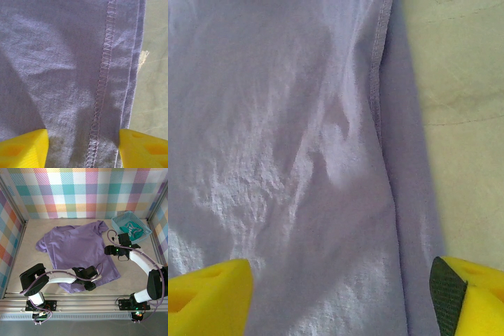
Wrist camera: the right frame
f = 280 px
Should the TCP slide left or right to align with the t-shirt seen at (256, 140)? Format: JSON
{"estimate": "left"}
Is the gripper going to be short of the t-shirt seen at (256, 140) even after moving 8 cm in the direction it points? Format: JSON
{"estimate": true}
